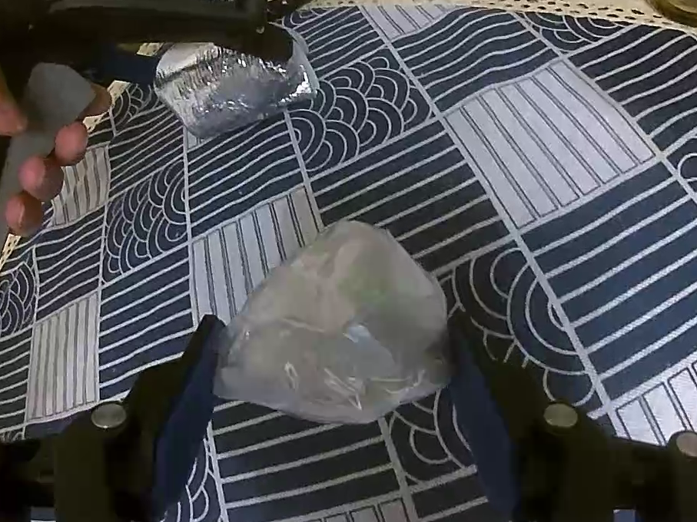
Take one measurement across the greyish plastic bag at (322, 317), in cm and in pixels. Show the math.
Real span ≈ 4.8 cm
Edge pixels: (248, 299), (444, 349)
Apparent span = √((444 − 248)² + (349 − 299)²) = 202 px
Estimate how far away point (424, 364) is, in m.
0.101
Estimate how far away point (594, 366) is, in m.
0.134
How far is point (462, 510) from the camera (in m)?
0.126
